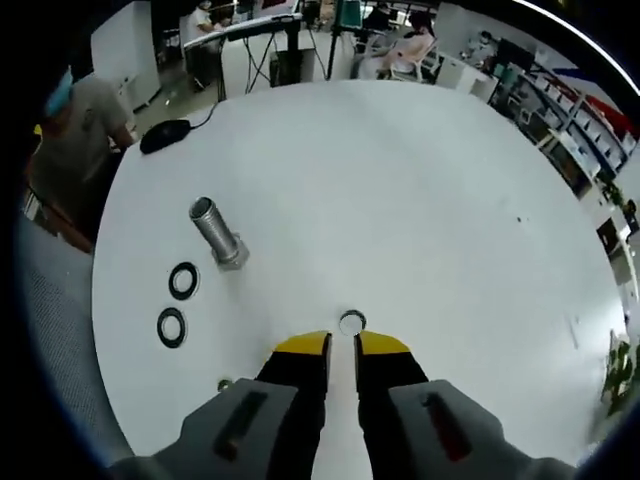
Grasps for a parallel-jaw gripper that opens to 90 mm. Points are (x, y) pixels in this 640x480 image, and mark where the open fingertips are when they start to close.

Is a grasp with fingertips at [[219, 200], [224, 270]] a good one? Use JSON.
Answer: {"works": true}

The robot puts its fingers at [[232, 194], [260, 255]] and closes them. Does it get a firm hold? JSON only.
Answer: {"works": false, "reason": "slips"}

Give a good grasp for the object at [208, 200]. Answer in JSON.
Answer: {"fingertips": [[196, 263], [239, 207]]}

